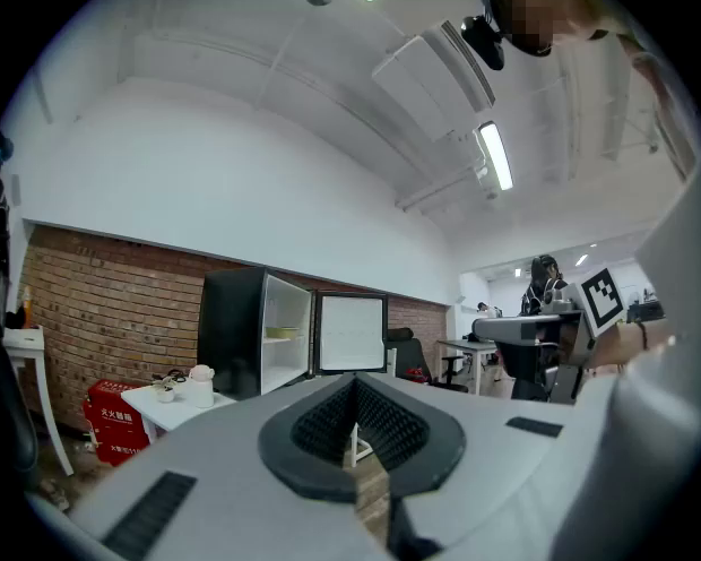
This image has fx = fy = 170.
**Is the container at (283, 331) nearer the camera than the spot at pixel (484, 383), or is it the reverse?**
the container at (283, 331)

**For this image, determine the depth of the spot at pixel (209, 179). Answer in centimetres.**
approximately 90.4 cm

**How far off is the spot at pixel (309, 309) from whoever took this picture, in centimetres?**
approximately 89.4 cm

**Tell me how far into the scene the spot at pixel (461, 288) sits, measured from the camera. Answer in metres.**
approximately 3.094 m

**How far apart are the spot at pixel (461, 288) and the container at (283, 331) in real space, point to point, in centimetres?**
approximately 350.1 cm

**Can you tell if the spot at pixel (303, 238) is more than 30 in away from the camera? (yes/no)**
yes

